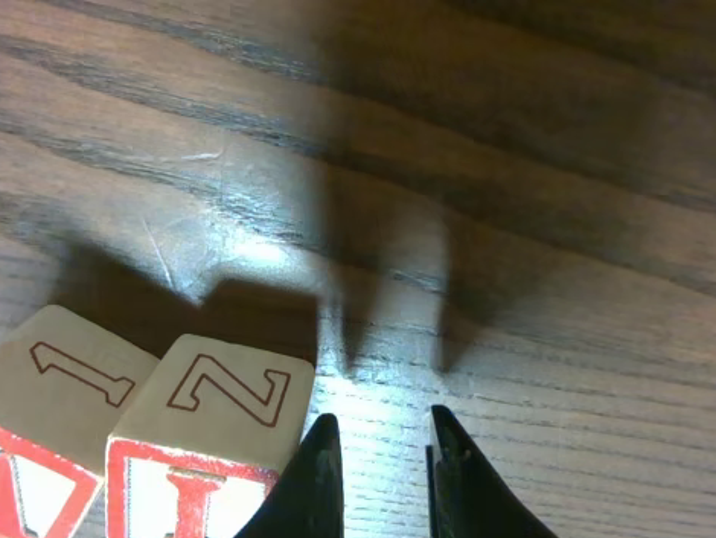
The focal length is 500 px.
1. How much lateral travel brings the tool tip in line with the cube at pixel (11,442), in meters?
My estimate is 0.06 meters left.
